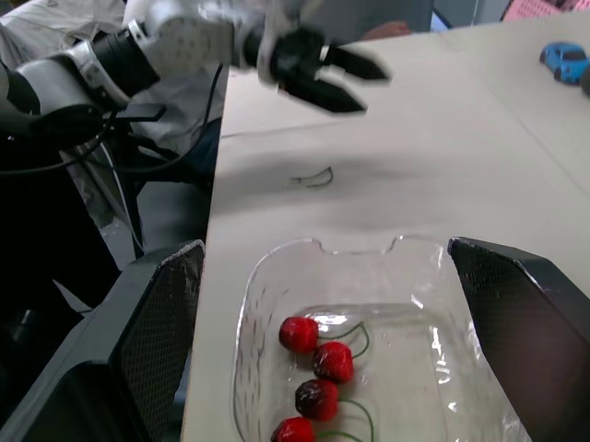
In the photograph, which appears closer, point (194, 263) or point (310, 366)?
point (194, 263)

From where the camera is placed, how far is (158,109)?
852 mm

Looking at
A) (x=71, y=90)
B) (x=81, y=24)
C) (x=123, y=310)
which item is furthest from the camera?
(x=81, y=24)

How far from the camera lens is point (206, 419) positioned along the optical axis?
26.4 cm

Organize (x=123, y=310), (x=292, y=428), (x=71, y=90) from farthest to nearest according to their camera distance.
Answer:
(x=71, y=90) → (x=292, y=428) → (x=123, y=310)

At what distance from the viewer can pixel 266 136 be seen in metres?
0.49

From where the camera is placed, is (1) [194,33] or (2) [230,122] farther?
(2) [230,122]

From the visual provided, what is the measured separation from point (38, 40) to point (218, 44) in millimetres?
771

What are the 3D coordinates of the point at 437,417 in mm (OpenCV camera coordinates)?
(99, 137, 251)

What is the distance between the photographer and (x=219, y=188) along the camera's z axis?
0.43 metres

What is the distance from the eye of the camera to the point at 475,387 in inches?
9.69

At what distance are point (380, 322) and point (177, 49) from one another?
310 mm

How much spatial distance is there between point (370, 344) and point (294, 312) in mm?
68

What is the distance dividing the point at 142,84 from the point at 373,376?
0.34 meters

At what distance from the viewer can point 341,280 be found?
32.9 centimetres

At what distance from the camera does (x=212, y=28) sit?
33.1 cm

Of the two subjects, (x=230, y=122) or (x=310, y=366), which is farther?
(x=230, y=122)

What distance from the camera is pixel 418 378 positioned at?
10.65 inches

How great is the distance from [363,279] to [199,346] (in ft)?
0.51

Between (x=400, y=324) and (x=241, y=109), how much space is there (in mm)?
395

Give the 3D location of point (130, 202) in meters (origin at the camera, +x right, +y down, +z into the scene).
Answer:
(-0.471, -0.060, 1.009)

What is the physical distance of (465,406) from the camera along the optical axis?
24.4 cm

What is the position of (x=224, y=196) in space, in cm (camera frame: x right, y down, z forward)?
(-8.5, -3.1, 41.8)
